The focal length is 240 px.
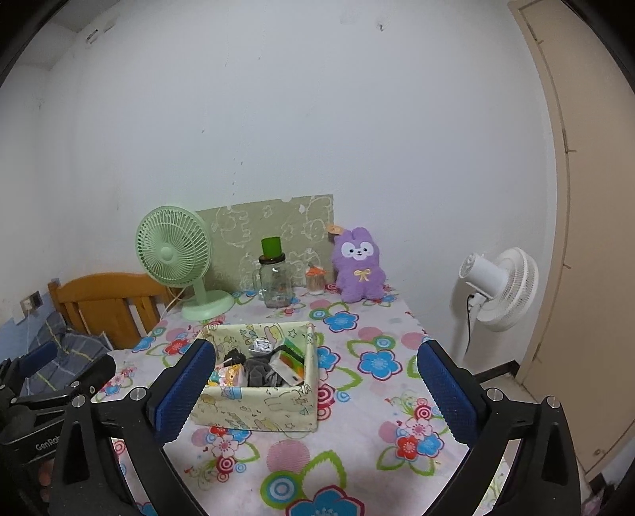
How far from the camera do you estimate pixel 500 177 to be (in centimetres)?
69.3

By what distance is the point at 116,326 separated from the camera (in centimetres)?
81.1

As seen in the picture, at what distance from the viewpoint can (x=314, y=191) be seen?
2.333 feet

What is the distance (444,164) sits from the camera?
0.685 metres

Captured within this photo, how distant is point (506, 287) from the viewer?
23.39 inches

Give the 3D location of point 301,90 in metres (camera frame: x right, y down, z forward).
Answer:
(-0.043, -0.557, 0.598)

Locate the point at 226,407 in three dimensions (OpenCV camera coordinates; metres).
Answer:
(-0.116, 0.177, 0.271)

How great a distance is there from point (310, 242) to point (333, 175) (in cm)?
22.0

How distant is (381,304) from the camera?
0.629 m

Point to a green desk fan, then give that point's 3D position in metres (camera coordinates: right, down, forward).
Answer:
[174,253], at (-0.338, -0.044, 0.519)

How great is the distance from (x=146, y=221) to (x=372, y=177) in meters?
0.651

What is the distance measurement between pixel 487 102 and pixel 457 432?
1.079 m

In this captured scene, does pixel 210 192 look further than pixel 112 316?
No

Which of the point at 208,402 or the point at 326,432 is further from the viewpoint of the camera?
the point at 326,432

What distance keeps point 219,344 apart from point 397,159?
70.5cm

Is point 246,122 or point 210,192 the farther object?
point 210,192

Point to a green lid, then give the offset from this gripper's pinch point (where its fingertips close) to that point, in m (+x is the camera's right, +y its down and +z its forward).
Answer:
(271, 247), offset (-0.115, -0.099, 0.499)

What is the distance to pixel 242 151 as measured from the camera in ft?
2.159

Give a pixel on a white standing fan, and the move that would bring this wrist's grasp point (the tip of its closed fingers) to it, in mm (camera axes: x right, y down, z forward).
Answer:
(500, 289), offset (585, 19, 483)

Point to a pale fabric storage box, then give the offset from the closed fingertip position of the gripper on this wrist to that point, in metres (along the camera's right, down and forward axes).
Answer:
(261,409), offset (-0.068, 0.136, 0.138)

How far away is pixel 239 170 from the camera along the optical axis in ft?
2.223

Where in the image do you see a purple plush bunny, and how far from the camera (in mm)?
[358, 263], 659 mm
